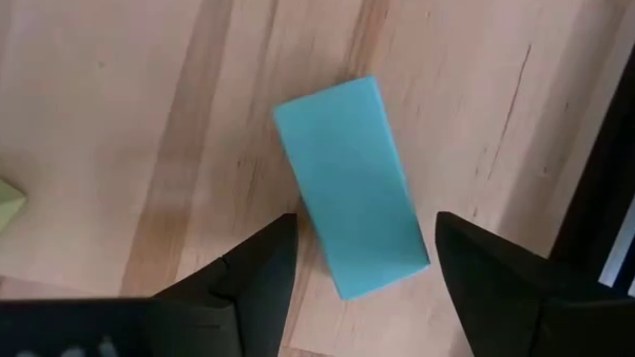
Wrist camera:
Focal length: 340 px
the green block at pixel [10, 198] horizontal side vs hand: left
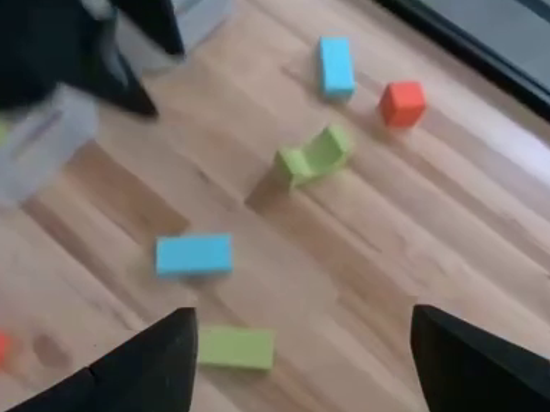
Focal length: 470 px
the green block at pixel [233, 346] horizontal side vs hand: left
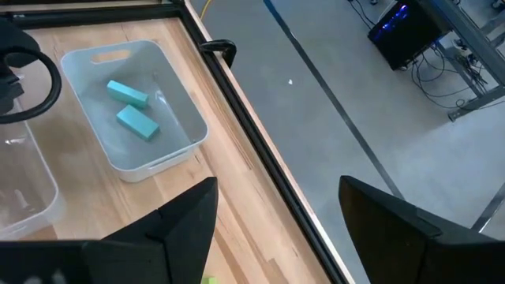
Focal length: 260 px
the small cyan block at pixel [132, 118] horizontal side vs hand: left
